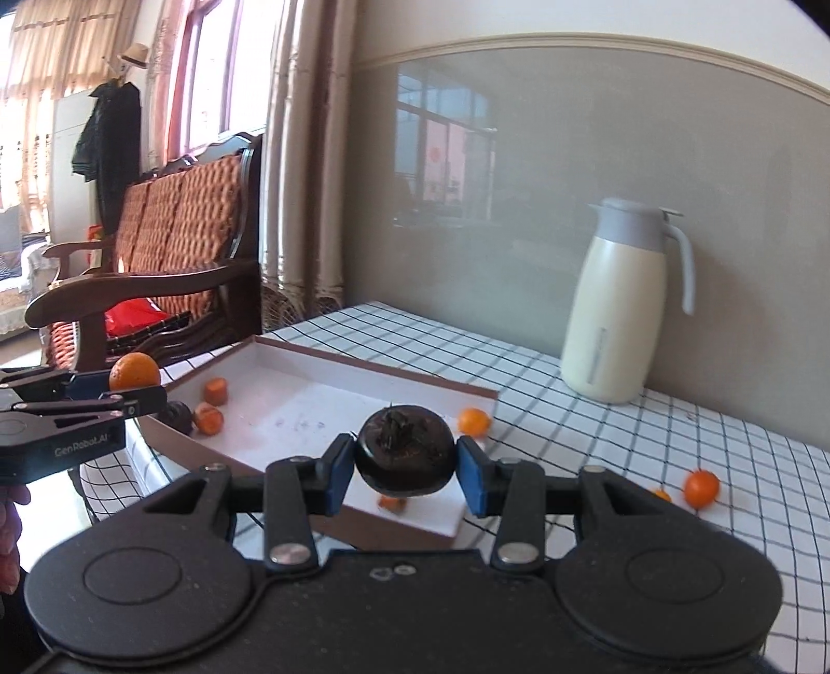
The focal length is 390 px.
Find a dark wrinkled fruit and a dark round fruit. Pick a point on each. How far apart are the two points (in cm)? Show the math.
Dark wrinkled fruit: at (177, 415), depth: about 35.1 cm
Dark round fruit: at (407, 452), depth: about 12.6 cm
Difference in the image plane: about 24.4 cm
Depth difference = 35.1 - 12.6 = 22.5 cm
Straight-line distance = sqrt(difference in the image plane^2 + depth difference^2) = sqrt(24.4^2 + 22.5^2) = 33.2 cm
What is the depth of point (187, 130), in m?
1.58
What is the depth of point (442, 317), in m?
0.78
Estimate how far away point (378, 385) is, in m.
0.46
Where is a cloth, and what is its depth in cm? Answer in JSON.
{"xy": [108, 148], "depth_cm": 149.6}
